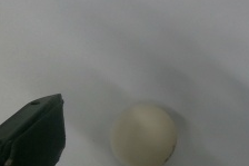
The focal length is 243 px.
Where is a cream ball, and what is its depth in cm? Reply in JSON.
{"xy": [144, 137], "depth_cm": 13.1}
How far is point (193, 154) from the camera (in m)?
0.166
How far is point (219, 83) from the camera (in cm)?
17.7
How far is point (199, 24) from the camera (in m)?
0.186
